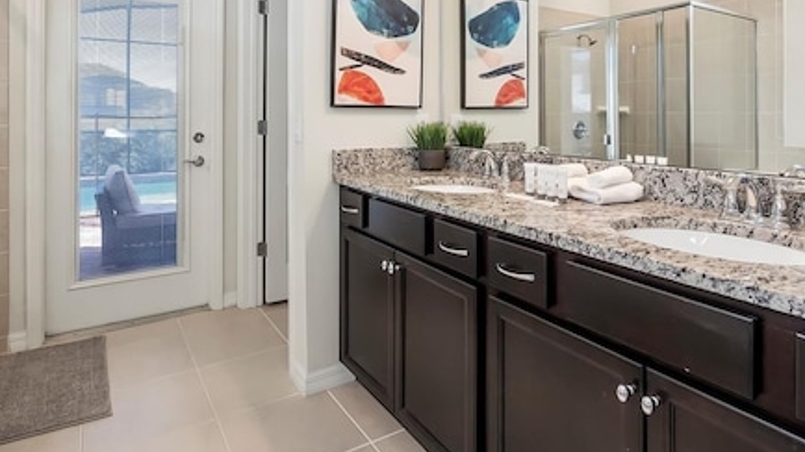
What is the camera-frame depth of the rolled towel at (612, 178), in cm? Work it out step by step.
Edge pixels: (585, 181), (631, 172)
Actual size across the view ≈ 14.3 cm
Size in the image = √((631 - 585)² + (181 - 172)²) = 47 px
Focal length ≈ 530 px
Depth = focal length × actual size / size in the image = 530 × 14.3 / 47 = 161.3 cm
